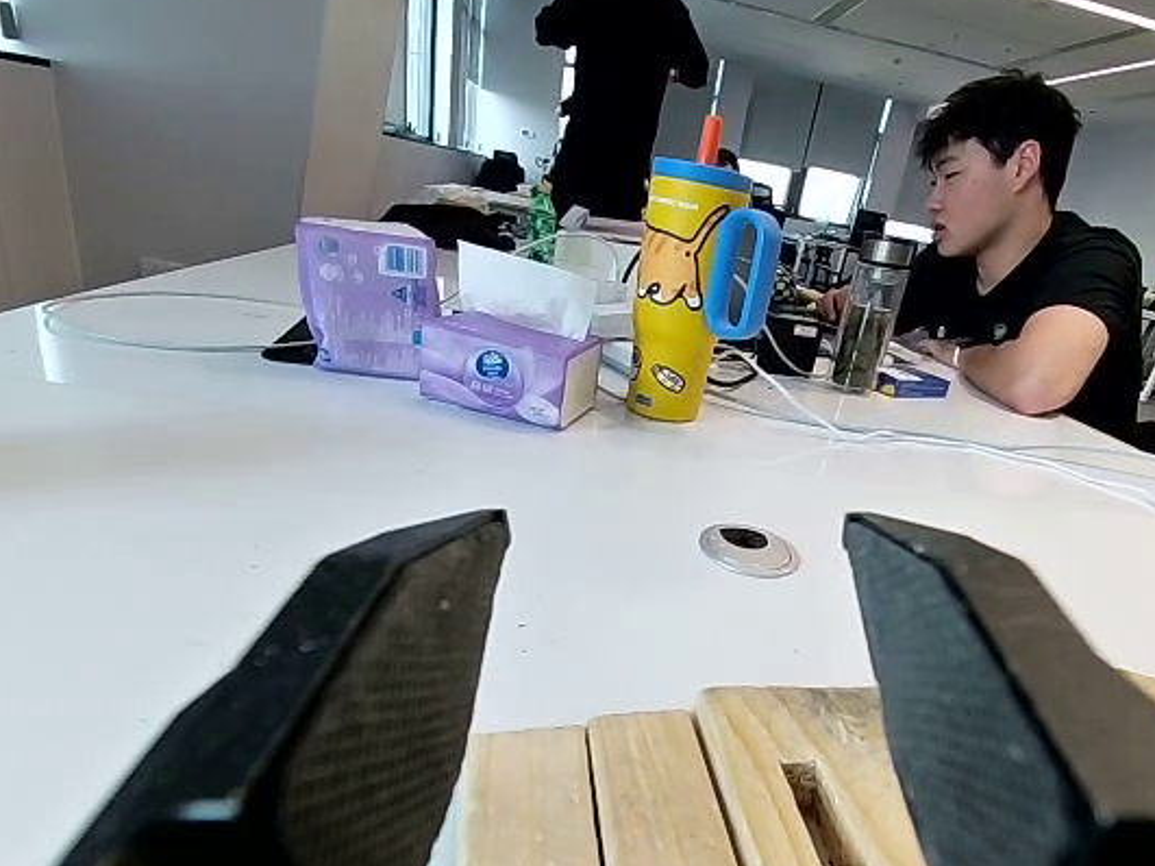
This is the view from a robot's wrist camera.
To find the purple tissue pack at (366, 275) in the image after spotting the yellow cup, should I look right or left?
left
Between the purple tissue pack and the yellow cup, which would min() with key set to pixel x return, the purple tissue pack or the yellow cup?
the purple tissue pack
